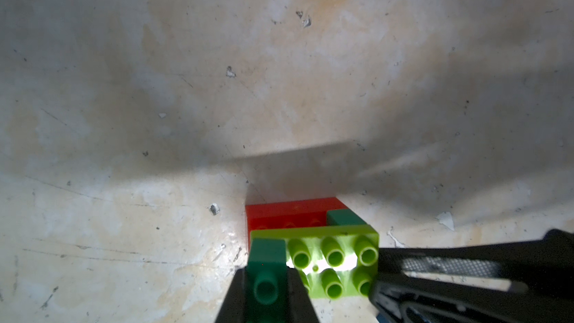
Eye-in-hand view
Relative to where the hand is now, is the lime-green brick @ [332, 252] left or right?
Right.
